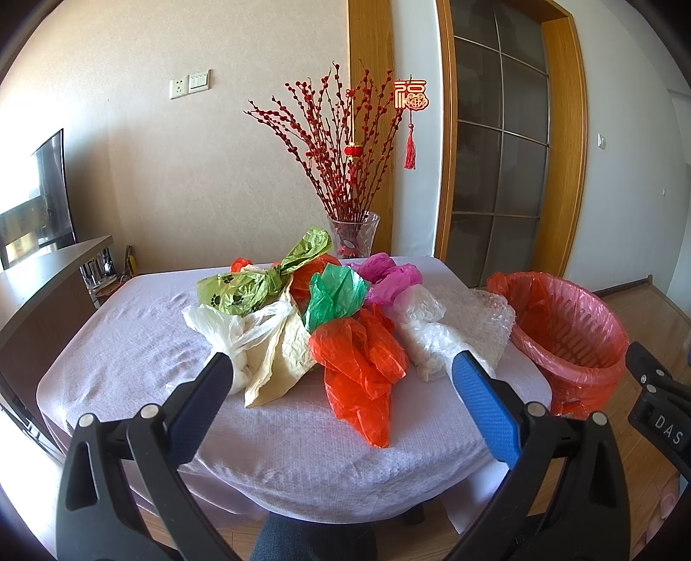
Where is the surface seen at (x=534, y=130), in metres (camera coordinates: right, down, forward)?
(1.169, -0.931, 1.109)

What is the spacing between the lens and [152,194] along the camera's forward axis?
833mm

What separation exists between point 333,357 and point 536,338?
483 mm

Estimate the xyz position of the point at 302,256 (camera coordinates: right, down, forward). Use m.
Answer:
(-0.048, -0.030, 0.307)

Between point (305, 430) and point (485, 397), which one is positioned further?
point (305, 430)

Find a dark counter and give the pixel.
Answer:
(48, 276)

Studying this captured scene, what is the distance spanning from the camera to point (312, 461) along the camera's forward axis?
177 mm

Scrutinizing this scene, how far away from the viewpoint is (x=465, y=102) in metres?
1.030

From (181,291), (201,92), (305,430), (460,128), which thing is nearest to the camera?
(305,430)

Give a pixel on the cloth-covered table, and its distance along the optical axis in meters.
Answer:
(130, 354), 0.266 meters

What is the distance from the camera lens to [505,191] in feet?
4.263

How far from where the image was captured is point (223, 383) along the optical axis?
95 mm

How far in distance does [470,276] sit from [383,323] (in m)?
1.481

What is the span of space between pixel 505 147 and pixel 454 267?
2.645ft

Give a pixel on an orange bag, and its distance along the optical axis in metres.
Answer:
(363, 367), 0.224 metres

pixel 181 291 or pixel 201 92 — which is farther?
pixel 201 92

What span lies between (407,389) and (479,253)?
1.491 meters

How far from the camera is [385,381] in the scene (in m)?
0.220

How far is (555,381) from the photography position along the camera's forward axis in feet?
0.765

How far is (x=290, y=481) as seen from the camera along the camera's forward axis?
162 mm
